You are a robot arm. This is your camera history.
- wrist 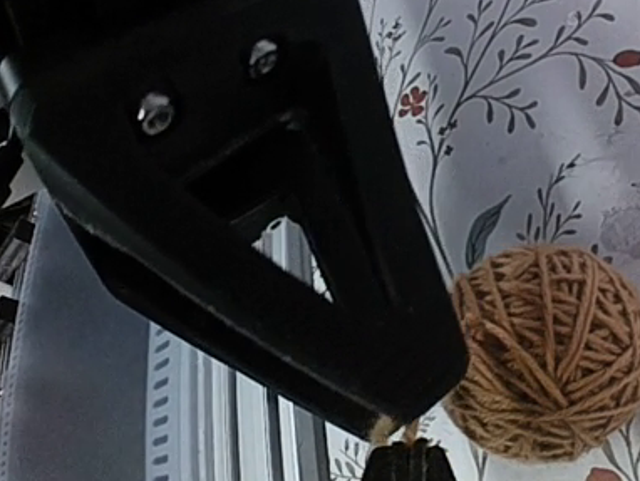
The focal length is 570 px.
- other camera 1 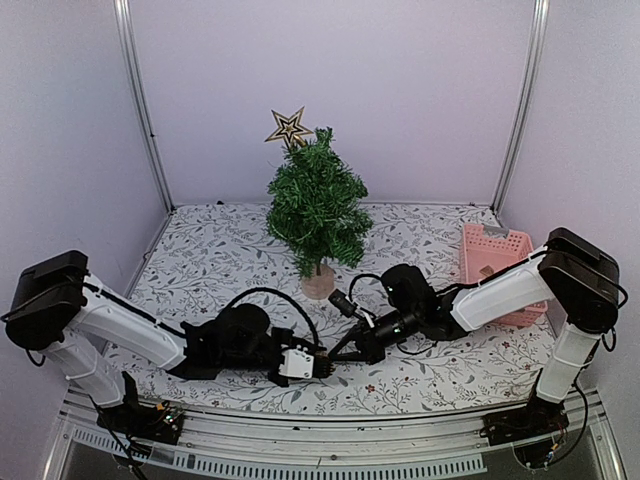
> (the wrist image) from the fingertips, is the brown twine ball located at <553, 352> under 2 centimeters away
nope
